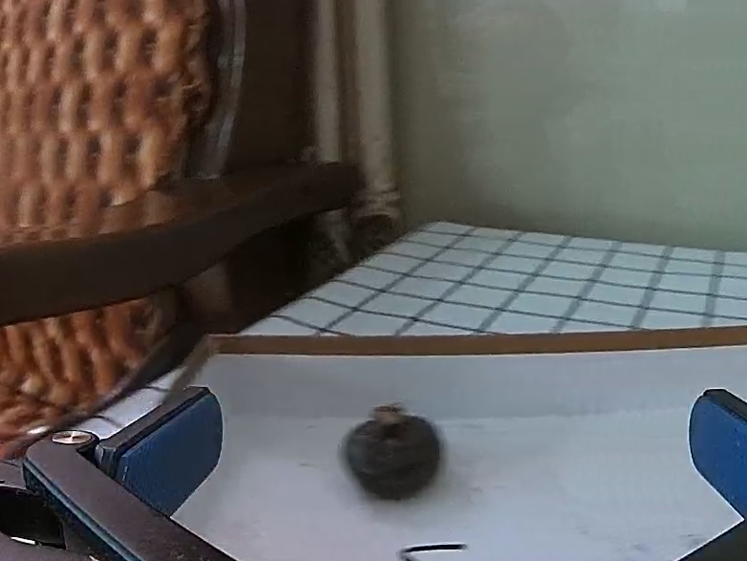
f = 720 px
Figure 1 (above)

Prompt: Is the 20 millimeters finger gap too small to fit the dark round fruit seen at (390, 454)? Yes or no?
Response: yes

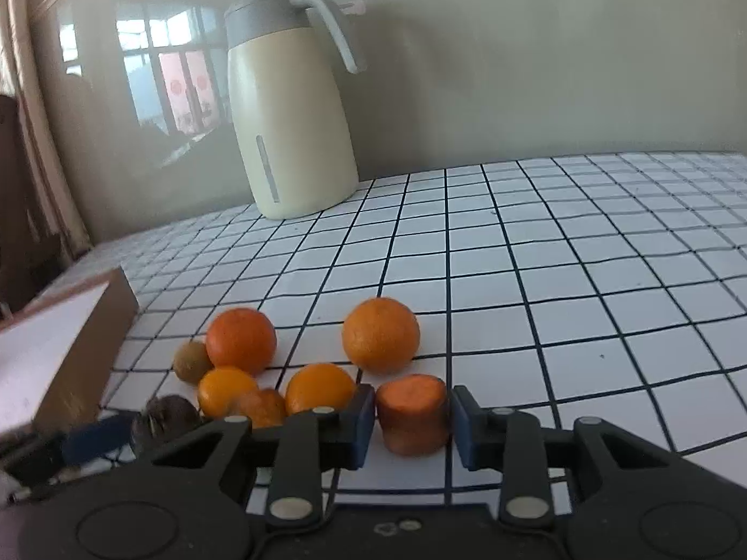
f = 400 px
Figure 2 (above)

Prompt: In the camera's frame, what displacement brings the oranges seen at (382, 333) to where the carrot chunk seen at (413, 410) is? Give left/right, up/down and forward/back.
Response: right by 15 millimeters; down by 22 millimeters; back by 56 millimeters

